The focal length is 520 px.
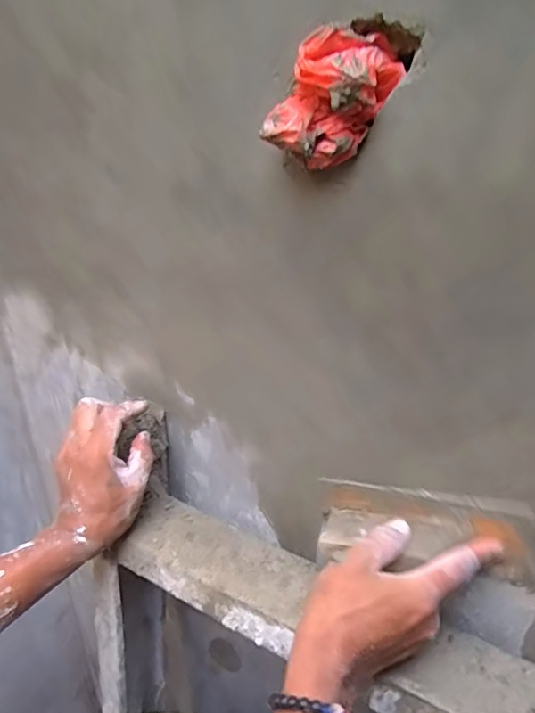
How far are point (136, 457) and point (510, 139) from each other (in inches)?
15.23

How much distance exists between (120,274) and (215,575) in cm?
28.6

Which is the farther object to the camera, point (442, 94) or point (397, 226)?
point (397, 226)

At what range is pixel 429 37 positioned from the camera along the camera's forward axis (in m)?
0.275

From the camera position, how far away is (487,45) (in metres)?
0.262

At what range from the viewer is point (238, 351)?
46.4 centimetres

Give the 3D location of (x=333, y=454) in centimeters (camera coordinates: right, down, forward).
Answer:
(5.4, 8.0, 42.9)

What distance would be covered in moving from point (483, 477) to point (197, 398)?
262mm

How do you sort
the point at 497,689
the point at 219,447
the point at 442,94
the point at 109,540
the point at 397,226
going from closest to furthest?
the point at 442,94
the point at 397,226
the point at 497,689
the point at 109,540
the point at 219,447

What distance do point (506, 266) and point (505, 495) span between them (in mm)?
166

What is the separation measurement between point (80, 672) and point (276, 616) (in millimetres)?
799

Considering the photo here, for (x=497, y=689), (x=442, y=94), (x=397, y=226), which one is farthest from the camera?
(x=497, y=689)

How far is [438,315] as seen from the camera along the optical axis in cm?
33.3

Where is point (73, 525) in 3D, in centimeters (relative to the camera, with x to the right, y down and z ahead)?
(-16.6, 14.5, 45.0)

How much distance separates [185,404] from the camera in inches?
20.36

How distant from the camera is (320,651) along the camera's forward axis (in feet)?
1.087

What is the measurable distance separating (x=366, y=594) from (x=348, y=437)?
117mm

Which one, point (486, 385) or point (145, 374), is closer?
point (486, 385)

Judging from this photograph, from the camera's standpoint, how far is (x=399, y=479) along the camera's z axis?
40.0 cm

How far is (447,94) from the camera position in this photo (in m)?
0.281

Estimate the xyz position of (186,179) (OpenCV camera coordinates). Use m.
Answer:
(-0.060, -0.133, 0.393)

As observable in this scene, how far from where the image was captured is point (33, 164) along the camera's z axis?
47.1 cm

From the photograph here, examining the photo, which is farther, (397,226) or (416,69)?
(397,226)
